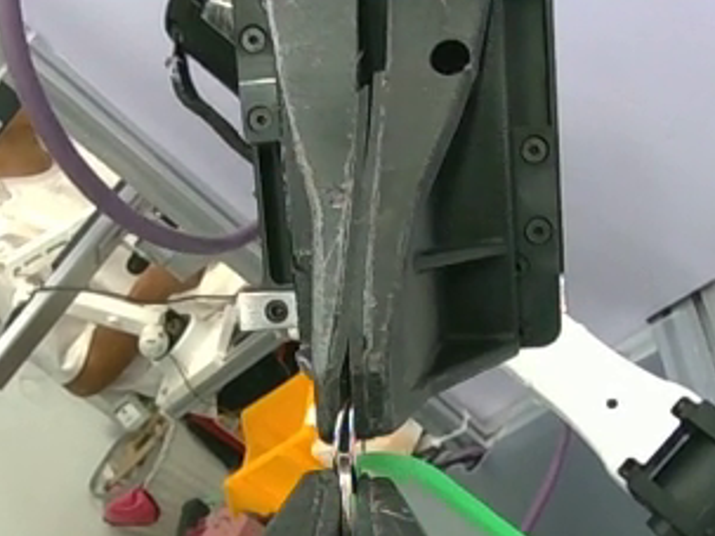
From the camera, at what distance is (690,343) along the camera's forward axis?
0.78 metres

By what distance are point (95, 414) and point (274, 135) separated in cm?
286.2

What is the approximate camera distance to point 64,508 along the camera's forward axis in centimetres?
260.4

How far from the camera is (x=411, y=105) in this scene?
0.18 meters

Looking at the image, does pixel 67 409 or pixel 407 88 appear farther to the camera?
pixel 67 409

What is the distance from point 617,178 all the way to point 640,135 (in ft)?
0.13

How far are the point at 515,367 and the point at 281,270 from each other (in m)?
0.36

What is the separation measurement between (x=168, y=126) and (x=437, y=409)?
364mm

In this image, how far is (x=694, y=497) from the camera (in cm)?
49.8

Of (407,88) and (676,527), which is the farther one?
(676,527)

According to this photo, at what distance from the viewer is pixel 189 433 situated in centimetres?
278.4

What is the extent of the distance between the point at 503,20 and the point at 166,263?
84.6 cm

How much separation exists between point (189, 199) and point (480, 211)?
1.885ft

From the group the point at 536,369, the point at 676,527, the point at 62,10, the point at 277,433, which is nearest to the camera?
the point at 676,527

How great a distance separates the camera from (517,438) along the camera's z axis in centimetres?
86.2

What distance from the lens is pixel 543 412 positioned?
861 mm

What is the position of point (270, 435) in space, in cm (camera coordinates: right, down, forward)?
(-10.1, 19.4, 106.5)

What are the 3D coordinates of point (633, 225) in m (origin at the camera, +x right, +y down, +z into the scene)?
(0.233, -0.035, 0.790)

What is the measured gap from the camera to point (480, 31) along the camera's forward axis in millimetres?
189

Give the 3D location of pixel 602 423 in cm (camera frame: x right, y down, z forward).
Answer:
(14.2, 9.0, 53.1)

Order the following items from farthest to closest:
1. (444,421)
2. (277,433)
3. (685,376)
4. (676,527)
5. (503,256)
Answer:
(277,433)
(444,421)
(685,376)
(676,527)
(503,256)

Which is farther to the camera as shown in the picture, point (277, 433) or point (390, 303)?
point (277, 433)

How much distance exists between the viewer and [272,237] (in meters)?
0.22
